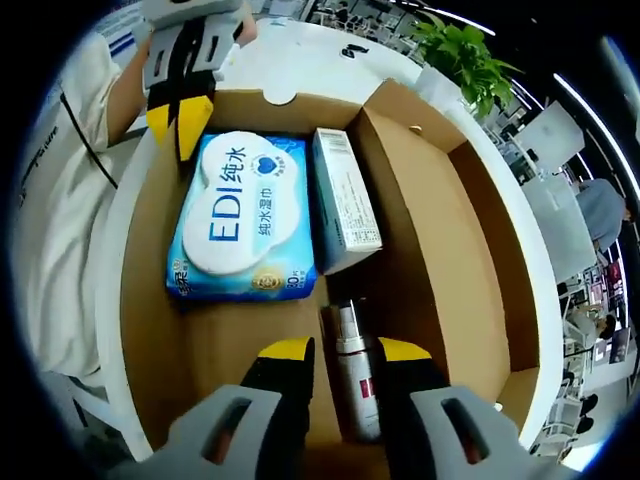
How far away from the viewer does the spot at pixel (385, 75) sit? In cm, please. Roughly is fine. 53 cm.
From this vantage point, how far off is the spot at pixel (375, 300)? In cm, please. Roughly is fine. It's 15 cm away.
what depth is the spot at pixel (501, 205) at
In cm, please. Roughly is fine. The depth is 19 cm.
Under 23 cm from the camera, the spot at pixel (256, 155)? Yes
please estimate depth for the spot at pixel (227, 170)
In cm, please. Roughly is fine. 12 cm, roughly.
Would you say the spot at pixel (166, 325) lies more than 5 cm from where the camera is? Yes
